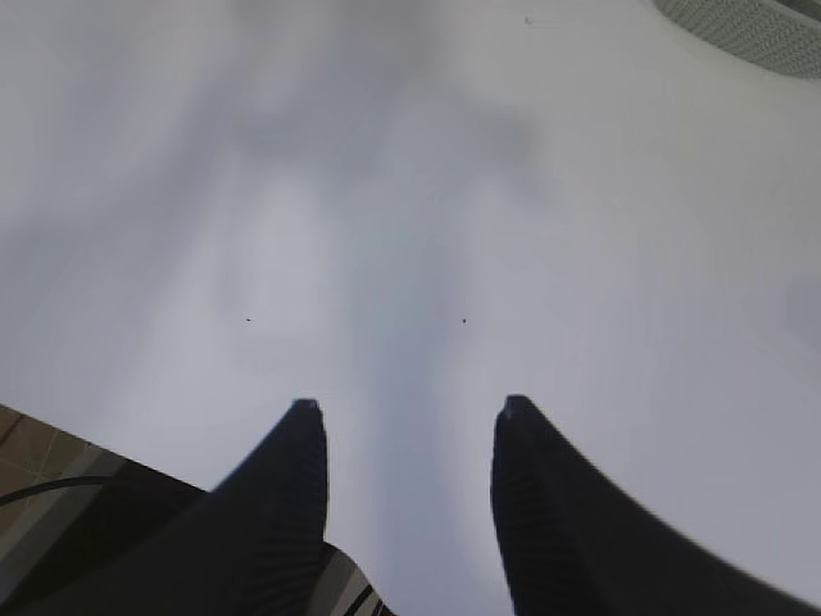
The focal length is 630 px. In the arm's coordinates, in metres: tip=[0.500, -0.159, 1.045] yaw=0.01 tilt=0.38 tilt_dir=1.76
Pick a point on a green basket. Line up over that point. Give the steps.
Green basket: at (771, 32)
Where the gripper would land: (430, 306)
Error right in the picture ≈ 0.175 m
Error up in the picture ≈ 0.142 m
Picture right, in the arm's axes = (cos(yaw), sin(yaw)) = (cos(0.01), sin(0.01)) = (1.000, 0.010)
Picture up, in the arm's axes = (-sin(yaw), cos(yaw)) = (-0.010, 1.000)
Move = error right * picture right + error up * picture up = 0.175 * (1.000, 0.010) + 0.142 * (-0.010, 1.000) = (0.174, 0.144) m
Goal = tip + move = (0.500, -0.159) + (0.174, 0.144) = (0.674, -0.015) m
Length of the move = sqrt(0.174^2 + 0.144^2) = 0.226 m
Lined up already (within 0.02 m)? 0.226 >= 0.02, so no
